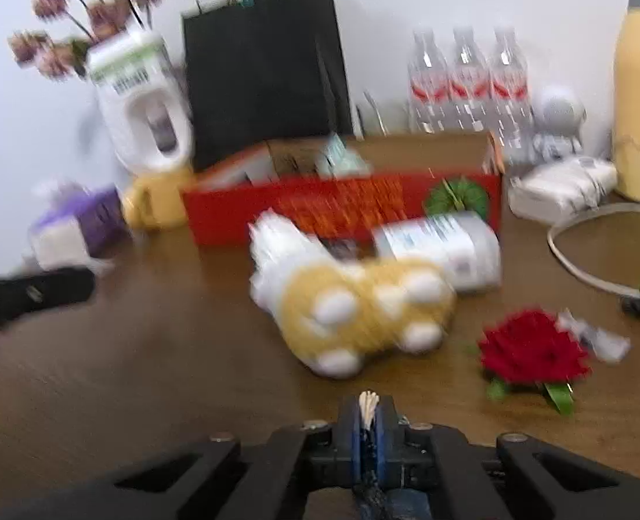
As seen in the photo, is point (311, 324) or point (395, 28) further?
point (395, 28)

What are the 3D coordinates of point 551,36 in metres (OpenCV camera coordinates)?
(0.350, -0.366, 0.545)

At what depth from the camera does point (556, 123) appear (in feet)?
1.802

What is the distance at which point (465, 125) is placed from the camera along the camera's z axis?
624 mm

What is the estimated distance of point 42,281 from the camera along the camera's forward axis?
0.470 ft

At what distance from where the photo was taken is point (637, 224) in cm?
36.6

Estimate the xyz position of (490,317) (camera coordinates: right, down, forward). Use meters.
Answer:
(0.115, 0.038, 0.275)

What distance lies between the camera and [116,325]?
35.8cm

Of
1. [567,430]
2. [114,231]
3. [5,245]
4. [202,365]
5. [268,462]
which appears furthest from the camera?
[5,245]

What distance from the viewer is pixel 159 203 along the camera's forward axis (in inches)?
22.91

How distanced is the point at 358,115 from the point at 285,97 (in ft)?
0.454

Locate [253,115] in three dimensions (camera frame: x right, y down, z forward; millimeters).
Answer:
(-111, -236, 671)

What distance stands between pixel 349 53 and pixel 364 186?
41.5cm

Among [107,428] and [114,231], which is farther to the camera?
[114,231]

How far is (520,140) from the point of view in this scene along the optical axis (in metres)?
0.611

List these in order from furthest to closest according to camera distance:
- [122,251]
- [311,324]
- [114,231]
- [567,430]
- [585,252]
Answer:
[114,231] > [122,251] > [585,252] > [311,324] > [567,430]

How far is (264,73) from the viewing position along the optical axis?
2.079 ft

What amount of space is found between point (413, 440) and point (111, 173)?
3.548 ft

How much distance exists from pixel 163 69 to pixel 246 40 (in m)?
0.159

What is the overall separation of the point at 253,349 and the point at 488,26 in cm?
60.5

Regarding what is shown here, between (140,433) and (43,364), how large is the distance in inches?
6.59

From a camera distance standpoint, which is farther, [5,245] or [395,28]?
[5,245]

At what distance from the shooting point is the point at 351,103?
719 millimetres
